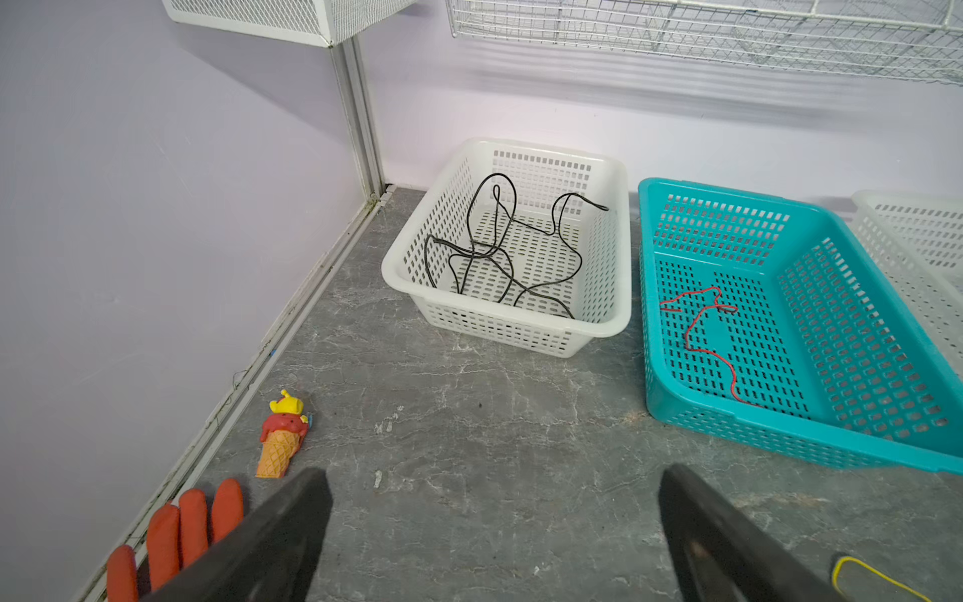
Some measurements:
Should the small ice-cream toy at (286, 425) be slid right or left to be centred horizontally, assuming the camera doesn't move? right
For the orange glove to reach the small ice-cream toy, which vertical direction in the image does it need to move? up
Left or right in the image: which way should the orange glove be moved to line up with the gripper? right
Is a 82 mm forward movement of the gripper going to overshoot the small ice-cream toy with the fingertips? no
